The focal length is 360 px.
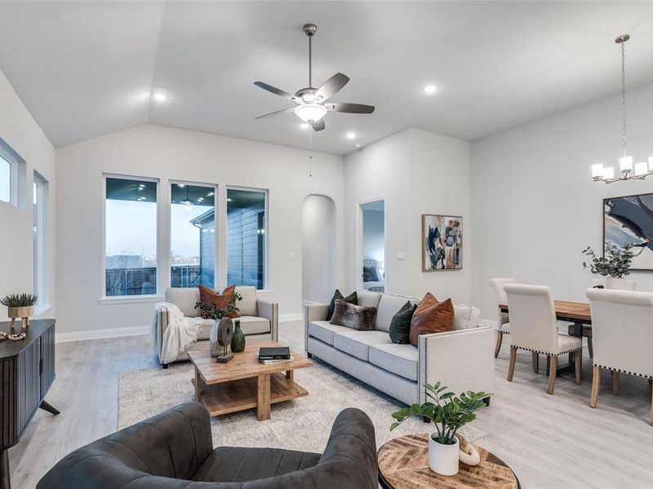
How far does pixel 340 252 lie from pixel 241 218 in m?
2.18

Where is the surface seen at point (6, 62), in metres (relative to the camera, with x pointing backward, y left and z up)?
(-2.87, 2.61, 1.49)

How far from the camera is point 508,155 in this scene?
606cm

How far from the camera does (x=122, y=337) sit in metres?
5.40

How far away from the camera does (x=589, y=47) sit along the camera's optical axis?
3.67 metres

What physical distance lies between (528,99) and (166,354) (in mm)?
5553

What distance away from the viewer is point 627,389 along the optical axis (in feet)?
11.6

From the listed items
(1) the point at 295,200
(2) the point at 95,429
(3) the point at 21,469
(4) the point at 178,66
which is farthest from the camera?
(1) the point at 295,200

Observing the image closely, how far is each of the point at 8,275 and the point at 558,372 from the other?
555 cm

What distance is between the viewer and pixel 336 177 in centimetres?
764

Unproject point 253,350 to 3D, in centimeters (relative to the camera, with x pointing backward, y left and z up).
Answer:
(-334, 69, -99)

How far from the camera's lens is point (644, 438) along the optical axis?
261 cm

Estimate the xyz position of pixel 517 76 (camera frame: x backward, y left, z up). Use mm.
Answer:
(-4253, -2202, 1952)

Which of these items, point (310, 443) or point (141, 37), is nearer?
point (310, 443)

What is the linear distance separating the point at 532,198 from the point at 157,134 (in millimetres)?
6063

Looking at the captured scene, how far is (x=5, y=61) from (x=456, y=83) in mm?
4501

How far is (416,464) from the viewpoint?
150 centimetres

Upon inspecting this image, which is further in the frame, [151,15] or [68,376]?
[68,376]

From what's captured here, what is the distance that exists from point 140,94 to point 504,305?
5235mm

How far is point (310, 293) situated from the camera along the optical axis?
8.59 m

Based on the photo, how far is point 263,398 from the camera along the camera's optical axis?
2.82 m

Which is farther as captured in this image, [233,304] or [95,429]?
[233,304]

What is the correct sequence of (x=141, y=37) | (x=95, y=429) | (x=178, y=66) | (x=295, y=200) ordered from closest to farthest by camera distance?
(x=95, y=429), (x=141, y=37), (x=178, y=66), (x=295, y=200)
